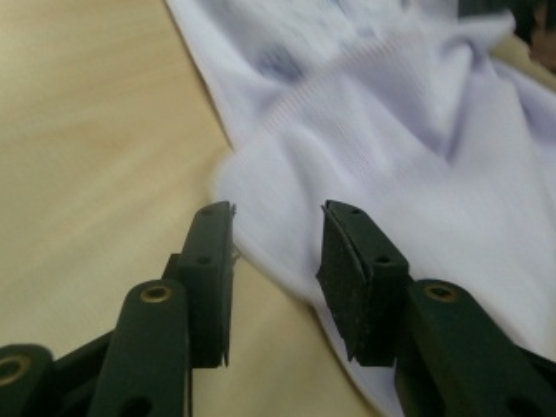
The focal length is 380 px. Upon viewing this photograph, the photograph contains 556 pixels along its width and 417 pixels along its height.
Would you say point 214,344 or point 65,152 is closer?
point 214,344

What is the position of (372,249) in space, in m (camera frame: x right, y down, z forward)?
(0.019, 0.008, 0.081)

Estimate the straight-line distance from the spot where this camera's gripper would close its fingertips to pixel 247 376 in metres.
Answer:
0.056

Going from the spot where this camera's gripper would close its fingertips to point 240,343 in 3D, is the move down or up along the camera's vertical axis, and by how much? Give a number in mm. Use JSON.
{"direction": "down", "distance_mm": 42}

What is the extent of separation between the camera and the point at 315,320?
160 mm

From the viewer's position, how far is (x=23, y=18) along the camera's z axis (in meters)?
0.172

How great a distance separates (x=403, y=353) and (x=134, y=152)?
0.439ft

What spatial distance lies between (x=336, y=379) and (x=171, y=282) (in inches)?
4.09

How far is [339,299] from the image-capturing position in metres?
0.088

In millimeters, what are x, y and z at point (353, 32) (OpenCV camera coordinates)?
(58, -137, 298)

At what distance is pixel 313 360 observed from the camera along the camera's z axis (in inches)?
5.90

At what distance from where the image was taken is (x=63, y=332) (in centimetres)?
11.3

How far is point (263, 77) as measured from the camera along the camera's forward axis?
0.227 m

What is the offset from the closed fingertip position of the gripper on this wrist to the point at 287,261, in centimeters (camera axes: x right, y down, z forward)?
(0.5, 1.5, 4.9)

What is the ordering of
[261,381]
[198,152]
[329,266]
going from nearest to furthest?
1. [329,266]
2. [261,381]
3. [198,152]

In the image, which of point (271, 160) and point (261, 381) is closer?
point (261, 381)

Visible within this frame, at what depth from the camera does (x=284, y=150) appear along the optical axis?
189 mm

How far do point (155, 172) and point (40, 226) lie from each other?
5.1cm

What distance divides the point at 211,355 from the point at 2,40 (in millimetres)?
177

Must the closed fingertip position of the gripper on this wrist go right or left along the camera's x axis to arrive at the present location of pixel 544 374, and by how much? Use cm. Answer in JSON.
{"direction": "right", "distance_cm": 4.4}

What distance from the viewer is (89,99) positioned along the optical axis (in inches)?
6.49

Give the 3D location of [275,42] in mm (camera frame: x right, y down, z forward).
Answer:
(-2, -106, 241)

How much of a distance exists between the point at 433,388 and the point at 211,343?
0.132 ft

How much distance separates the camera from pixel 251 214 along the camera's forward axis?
0.551 feet

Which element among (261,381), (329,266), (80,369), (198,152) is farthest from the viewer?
(198,152)

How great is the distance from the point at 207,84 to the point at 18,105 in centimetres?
9.3
